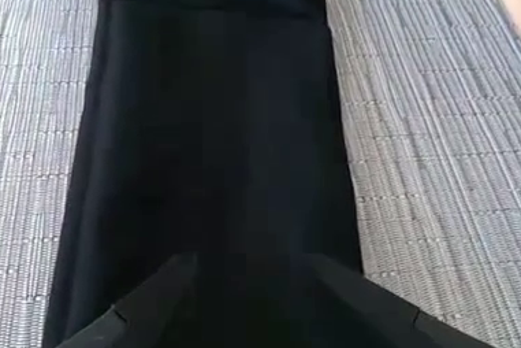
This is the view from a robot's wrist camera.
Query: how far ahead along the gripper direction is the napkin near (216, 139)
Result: Approximately 0.104 metres.
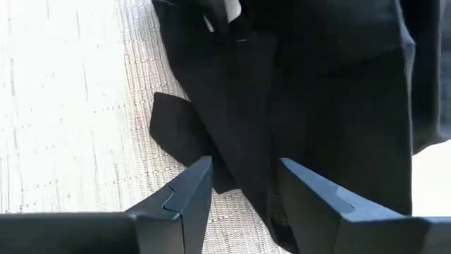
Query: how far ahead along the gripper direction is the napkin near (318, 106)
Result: Approximately 0.055 metres.
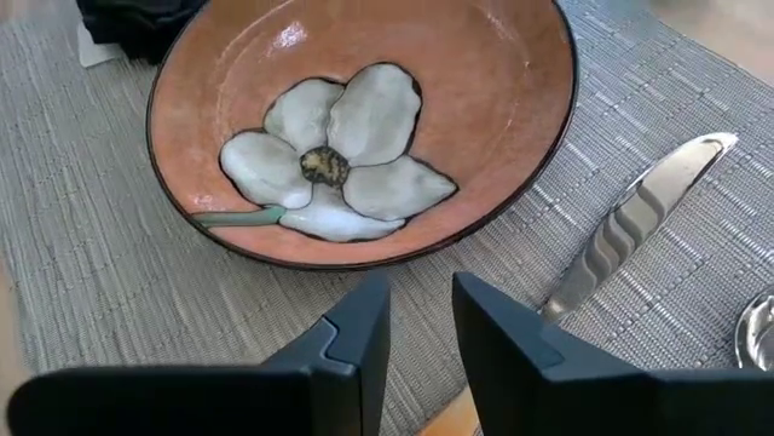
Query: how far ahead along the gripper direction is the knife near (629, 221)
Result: Approximately 0.064 metres.
